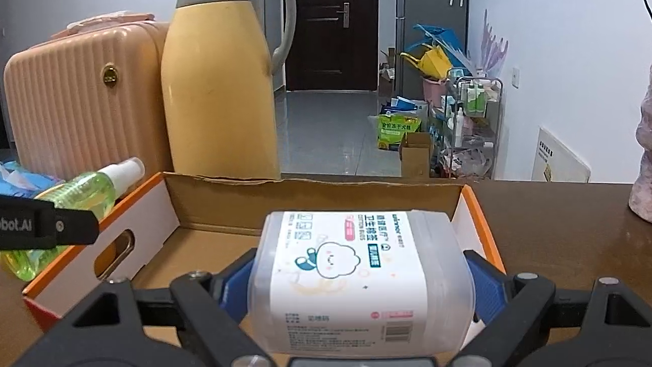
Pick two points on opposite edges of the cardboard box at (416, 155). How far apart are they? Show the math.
True size ≈ 17.6 cm
Opposite edges: (399, 155), (431, 155)
Size in the image = 431 - 399 = 32 px
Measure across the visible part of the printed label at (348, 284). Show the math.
True size ≈ 5.0 cm
Opposite edges: (271, 284), (426, 284)
Size in the image = 426 - 271 = 155 px
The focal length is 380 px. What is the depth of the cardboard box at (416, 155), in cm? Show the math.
Depth = focal length × true size / size in the image = 380 × 17.6 / 32 = 209.0 cm
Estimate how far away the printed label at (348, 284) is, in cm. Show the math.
Depth = focal length × true size / size in the image = 380 × 5.0 / 155 = 12.3 cm
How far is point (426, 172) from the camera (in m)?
2.12
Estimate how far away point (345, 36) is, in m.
4.42
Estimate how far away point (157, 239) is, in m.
0.35
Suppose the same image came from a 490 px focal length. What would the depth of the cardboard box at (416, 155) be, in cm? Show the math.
Depth = focal length × true size / size in the image = 490 × 17.6 / 32 = 269.5 cm
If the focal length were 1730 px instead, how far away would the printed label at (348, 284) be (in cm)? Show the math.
Depth = focal length × true size / size in the image = 1730 × 5.0 / 155 = 55.8 cm
